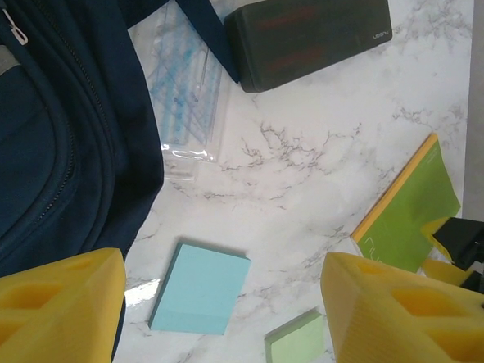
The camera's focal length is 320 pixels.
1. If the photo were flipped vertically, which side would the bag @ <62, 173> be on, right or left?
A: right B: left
B: left
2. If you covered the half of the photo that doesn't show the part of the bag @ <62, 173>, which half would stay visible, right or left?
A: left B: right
A: left
